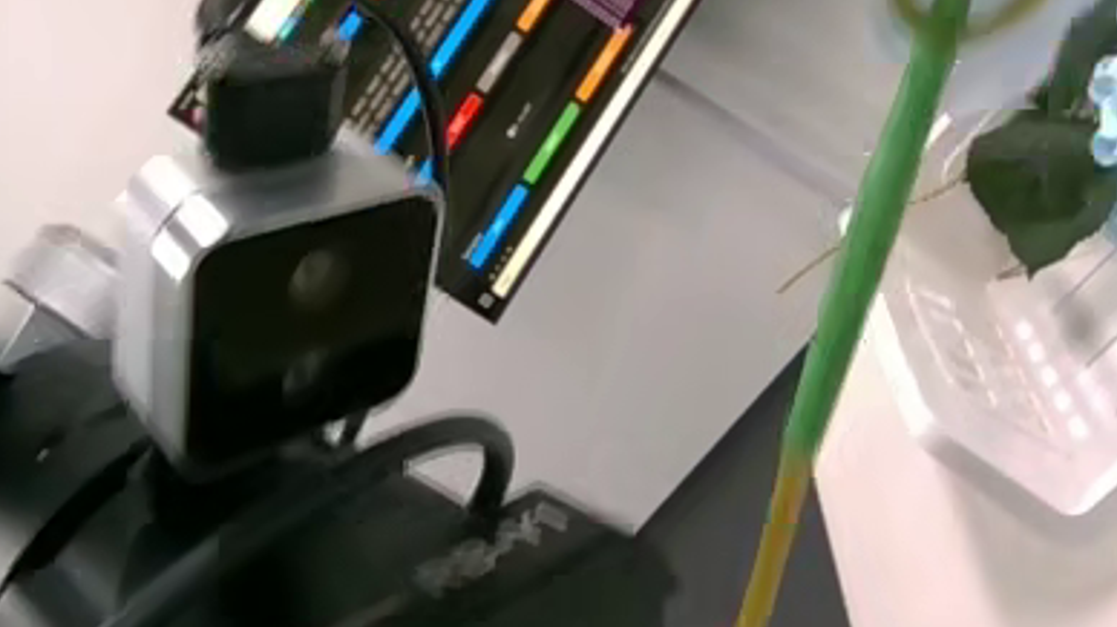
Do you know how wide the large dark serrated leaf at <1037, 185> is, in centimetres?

around 6.7 cm

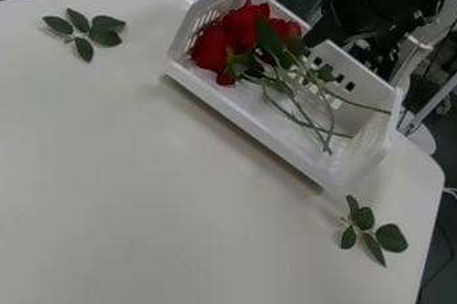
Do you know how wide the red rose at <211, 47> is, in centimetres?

around 5.2 cm

